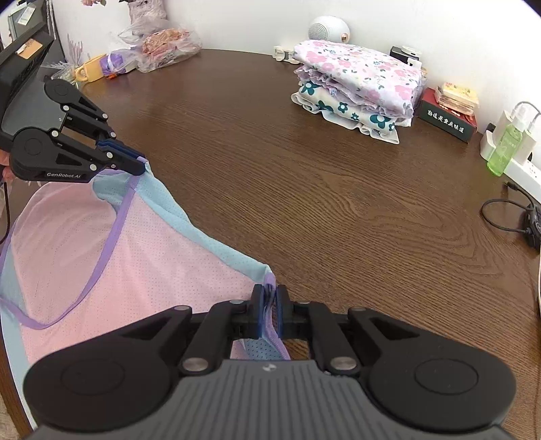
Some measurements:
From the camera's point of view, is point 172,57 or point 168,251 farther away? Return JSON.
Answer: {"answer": "point 172,57"}
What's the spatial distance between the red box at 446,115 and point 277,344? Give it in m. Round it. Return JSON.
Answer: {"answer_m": 0.42}
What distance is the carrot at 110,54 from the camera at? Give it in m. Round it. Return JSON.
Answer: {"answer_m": null}
